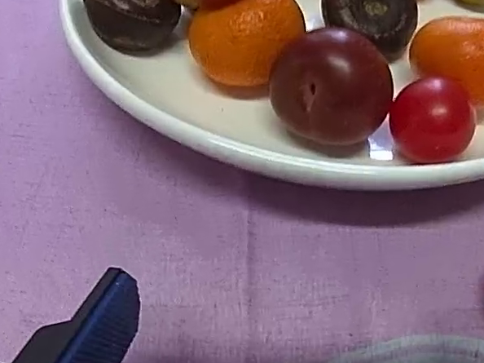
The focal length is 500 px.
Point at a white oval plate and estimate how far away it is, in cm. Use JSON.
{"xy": [163, 89], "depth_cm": 18.6}
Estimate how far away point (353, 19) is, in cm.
20.1
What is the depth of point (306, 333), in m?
0.142
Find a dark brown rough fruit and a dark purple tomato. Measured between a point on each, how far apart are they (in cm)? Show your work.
Dark brown rough fruit: at (131, 11), depth ≈ 18.1 cm
Dark purple tomato: at (331, 81), depth ≈ 15.4 cm
Difference across the image ≈ 8.3 cm
Depth difference = 18.1 - 15.4 = 2.7 cm
Distance = √(difference across the image² + depth difference²) = √(8.3² + 2.7²) = 8.7 cm
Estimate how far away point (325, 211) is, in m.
0.170
